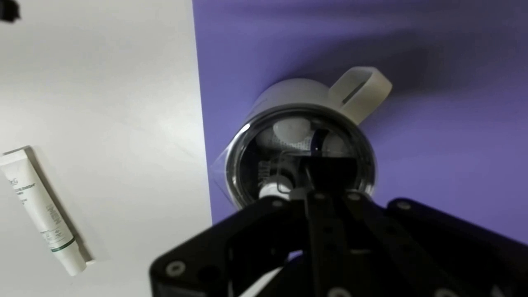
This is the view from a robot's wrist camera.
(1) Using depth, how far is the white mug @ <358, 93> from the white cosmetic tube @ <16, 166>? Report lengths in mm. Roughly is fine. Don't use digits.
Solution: Three hundred twenty-one millimetres
